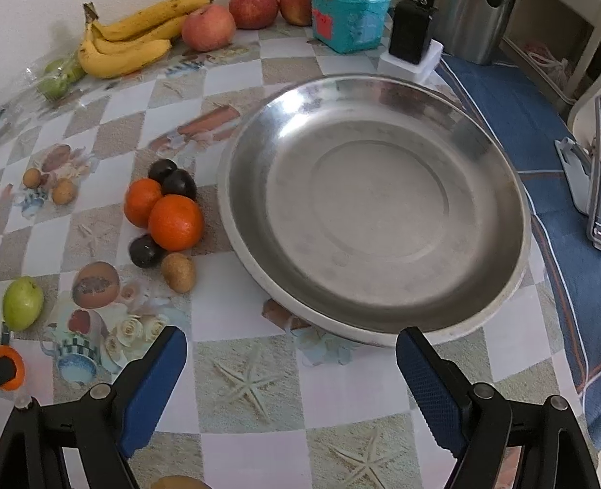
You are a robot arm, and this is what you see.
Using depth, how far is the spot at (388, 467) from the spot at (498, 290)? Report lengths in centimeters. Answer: Estimated: 13.1 centimeters.
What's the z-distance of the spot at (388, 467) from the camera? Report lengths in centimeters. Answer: I'd say 14.1 centimeters.
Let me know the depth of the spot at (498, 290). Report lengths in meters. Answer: 0.159 meters, roughly.
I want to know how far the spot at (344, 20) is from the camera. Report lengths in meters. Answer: 0.271 meters from the camera.
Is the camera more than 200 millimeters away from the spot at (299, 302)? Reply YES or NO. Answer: NO
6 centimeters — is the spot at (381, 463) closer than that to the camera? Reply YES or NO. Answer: NO
